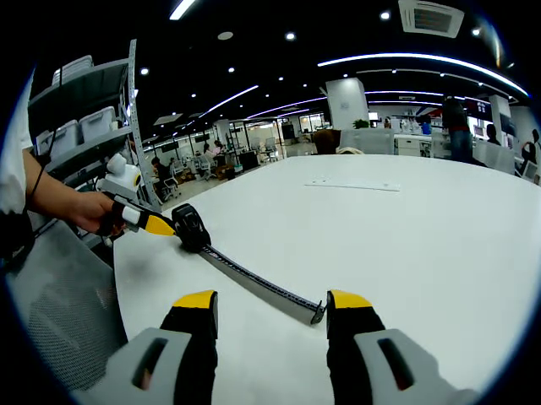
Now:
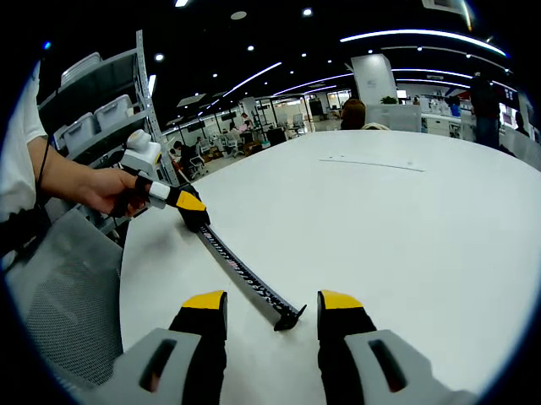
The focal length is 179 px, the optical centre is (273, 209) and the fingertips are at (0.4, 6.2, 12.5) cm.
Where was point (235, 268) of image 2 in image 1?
[250, 280]
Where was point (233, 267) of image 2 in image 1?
[250, 280]
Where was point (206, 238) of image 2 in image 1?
[212, 256]
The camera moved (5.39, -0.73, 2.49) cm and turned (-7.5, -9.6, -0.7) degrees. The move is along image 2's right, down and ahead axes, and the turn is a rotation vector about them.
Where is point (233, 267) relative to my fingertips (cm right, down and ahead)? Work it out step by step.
Same point in image 1: (250, 280)
Lens distortion: small
Corrected for the turn = (250, 280) rotated by (7.5, 9.6, 0.7) degrees = (280, 254)
Parallax in x = 280 − 233 = 47 px
Pixels from centre = 280 − 273 = 7 px
Depth = (focal length × move right − pixels from centre × move ahead) ÷ parallax = (179 × 5.39 − 7 × 2.49) ÷ 47 = (964.81 − 17.43) ÷ 47 = 947.38 ÷ 47 = 20.2 cm
Right of the camera ≈ -4.7 cm
Down from the camera ≈ 7.0 cm
Offset = (right, down, depth) − fingertips = (-4.7, 7.0, 20.2) − (0.4, 6.2, 12.5) = (-5.1, 0.8, 7.7) cm
Between the fingers? no
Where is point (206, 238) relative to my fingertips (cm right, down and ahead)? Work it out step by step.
Same point in image 1: (212, 256)
Lens distortion: small
Corrected for the turn = (212, 256) rotated by (7.5, 9.6, 0.7) degrees = (245, 230)
Parallax in x = 245 − 206 = 39 px
Pixels from centre = 245 − 273 = -28 px
Depth = (focal length × move right − pixels from centre × move ahead) ÷ parallax = (179 × 5.39 − (-28) × 2.49) ÷ 39 = (964.81 − (-69.72)) ÷ 39 = 1034.53 ÷ 39 = 26.5 cm
Right of the camera ≈ -10.4 cm
Down from the camera ≈ 4.5 cm
Offset = (right, down, depth) − fingertips = (-10.4, 4.5, 26.5) − (0.4, 6.2, 12.5) = (-10.8, -1.7, 14.0) cm
Between the fingers? no
